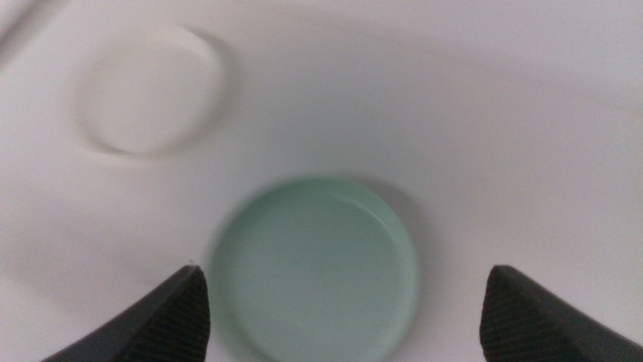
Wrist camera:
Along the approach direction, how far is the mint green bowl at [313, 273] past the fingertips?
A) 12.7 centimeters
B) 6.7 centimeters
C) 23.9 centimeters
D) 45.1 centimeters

C

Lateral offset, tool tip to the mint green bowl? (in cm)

left: 1.2 centimeters

